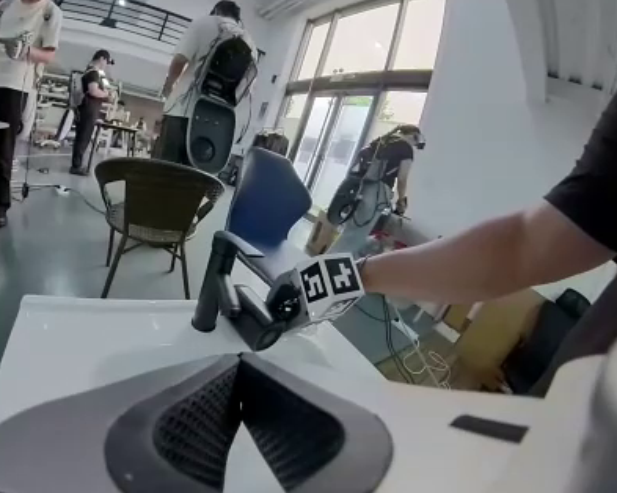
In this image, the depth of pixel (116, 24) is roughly 109.3 in.
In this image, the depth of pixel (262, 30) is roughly 185.5 in.
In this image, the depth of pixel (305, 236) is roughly 130.2 in.
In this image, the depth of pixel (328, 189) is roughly 159.6 in.
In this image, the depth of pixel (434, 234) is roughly 101.3 in.
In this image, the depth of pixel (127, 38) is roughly 118.9 in.
